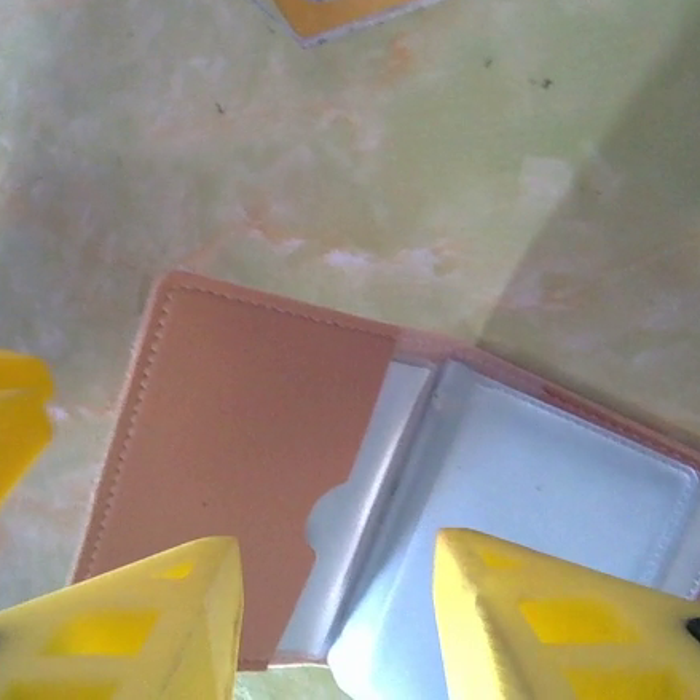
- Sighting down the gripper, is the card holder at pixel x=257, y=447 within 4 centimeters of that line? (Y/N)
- Y
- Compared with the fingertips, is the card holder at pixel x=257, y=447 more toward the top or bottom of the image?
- top
